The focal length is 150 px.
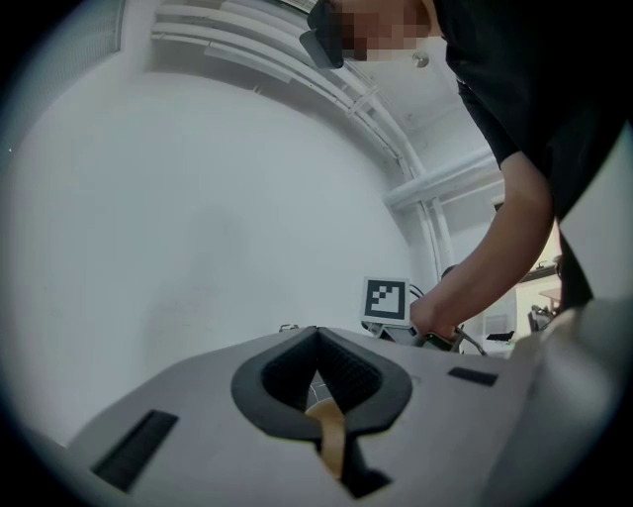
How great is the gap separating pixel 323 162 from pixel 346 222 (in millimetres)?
556

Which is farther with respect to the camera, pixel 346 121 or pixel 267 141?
pixel 346 121

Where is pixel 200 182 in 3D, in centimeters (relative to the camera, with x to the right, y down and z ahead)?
(-55.6, -34.4, 56.7)

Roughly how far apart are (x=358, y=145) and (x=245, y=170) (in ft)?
5.557

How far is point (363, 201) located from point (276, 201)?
0.923 meters

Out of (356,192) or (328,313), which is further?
(356,192)

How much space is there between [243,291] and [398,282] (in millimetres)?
610

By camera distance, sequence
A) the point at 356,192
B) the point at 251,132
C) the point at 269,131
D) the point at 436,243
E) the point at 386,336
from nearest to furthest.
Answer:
the point at 386,336, the point at 251,132, the point at 269,131, the point at 356,192, the point at 436,243

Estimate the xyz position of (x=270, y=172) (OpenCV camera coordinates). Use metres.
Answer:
(-0.279, -0.496, 0.818)

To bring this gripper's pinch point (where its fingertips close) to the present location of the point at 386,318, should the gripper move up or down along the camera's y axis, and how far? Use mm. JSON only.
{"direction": "down", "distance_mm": 31}

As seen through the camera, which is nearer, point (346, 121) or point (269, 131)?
point (269, 131)

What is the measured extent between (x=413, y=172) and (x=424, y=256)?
1133 millimetres

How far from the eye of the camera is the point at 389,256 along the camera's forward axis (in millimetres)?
1448

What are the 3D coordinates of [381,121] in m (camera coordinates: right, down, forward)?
(0.822, -1.695, 1.433)

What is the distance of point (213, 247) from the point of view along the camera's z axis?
565mm

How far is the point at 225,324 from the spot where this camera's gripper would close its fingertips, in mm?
615

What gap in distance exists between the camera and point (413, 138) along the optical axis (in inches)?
63.60

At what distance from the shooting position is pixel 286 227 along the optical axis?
0.808 meters

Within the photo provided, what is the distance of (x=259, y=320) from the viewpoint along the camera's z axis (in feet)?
2.021

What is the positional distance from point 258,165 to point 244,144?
188 millimetres

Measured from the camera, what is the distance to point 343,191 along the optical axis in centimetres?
121.8

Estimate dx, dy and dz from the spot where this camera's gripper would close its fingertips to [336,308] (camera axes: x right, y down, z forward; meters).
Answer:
(0.118, 0.284, 0.785)

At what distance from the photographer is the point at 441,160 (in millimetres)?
1383

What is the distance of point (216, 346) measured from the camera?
48.2cm

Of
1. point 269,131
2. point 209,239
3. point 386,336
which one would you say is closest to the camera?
point 386,336

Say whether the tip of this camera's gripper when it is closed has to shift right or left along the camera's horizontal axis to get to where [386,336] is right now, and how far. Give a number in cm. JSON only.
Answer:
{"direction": "right", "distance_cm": 8.6}

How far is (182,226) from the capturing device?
19.60 inches
